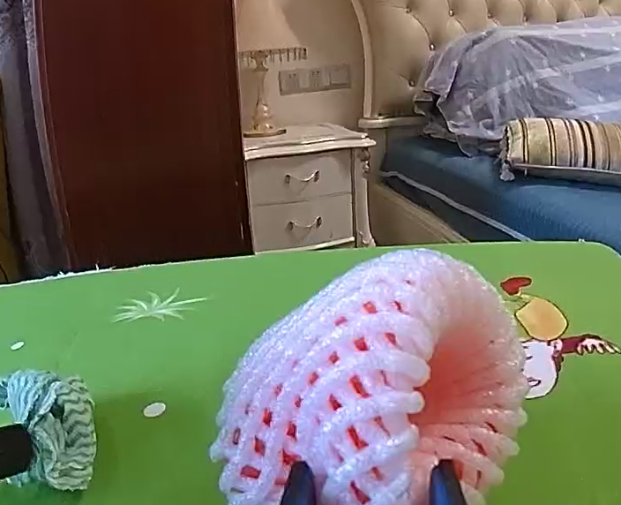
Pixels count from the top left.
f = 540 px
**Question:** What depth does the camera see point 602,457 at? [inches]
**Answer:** From the lens, point 602,457 is about 8.0 inches away.

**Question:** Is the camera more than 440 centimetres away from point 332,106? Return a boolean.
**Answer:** False

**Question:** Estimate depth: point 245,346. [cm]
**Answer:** The camera sees point 245,346 at a depth of 32.7 centimetres.

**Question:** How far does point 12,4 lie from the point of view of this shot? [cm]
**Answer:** Point 12,4 is at a depth of 144.4 centimetres.

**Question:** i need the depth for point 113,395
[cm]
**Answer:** The camera sees point 113,395 at a depth of 28.9 centimetres.

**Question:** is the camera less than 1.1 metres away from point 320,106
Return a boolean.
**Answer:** False

